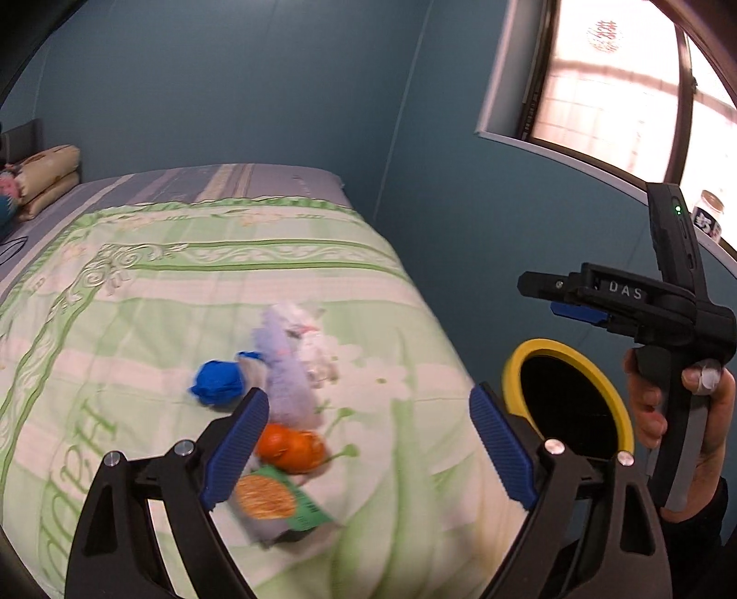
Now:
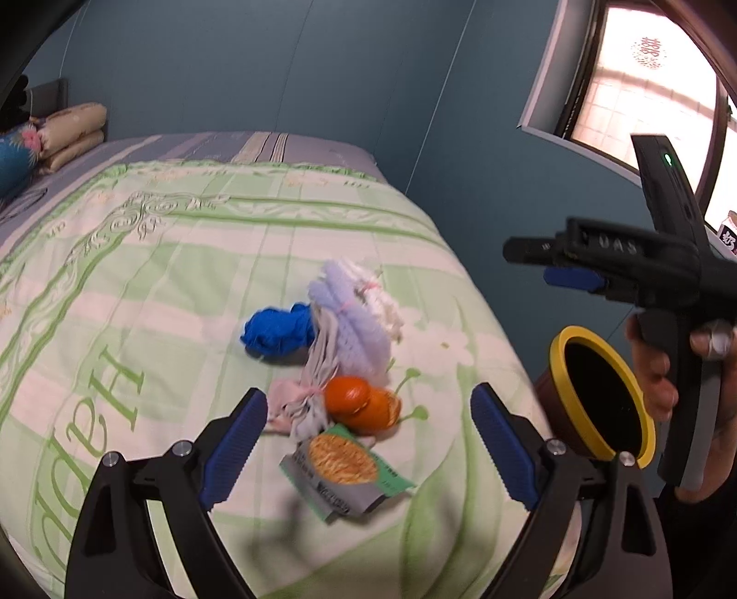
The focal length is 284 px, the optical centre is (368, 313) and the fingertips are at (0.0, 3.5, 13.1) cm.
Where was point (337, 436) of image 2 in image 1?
[263, 476]
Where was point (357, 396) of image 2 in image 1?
[278, 441]
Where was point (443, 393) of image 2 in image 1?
[375, 430]
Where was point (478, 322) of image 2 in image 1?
[421, 352]
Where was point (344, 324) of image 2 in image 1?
[274, 372]
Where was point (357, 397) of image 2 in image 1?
[277, 442]
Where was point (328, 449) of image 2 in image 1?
[250, 489]
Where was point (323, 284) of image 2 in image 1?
[264, 331]
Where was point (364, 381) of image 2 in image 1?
[283, 427]
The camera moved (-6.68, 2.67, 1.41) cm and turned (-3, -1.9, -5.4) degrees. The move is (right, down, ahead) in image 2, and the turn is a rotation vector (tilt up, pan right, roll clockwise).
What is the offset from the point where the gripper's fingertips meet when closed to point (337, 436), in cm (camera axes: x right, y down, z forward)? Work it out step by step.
Match in image 1: (263, 476)
Lens distortion: too large to triangulate
Depth ≈ 18.1 cm
Right of the camera ≈ -2.1 cm
Down from the camera ≈ 8.4 cm
Offset = (right, down, depth) - fingertips = (-2.1, 8.4, 18.1) - (0.0, 3.5, 13.1) = (-2.1, 4.9, 5.0) cm
Would the fingertips close on that exact spot? no
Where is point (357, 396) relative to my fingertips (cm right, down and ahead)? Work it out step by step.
Match in image 1: (278, 441)
Lens distortion: too large to triangulate
Depth ≈ 19.3 cm
Right of the camera ≈ -0.8 cm
Down from the camera ≈ 5.8 cm
Offset = (right, down, depth) - fingertips = (-0.8, 5.8, 19.3) - (0.0, 3.5, 13.1) = (-0.8, 2.3, 6.2) cm
Would the fingertips close on that exact spot? no
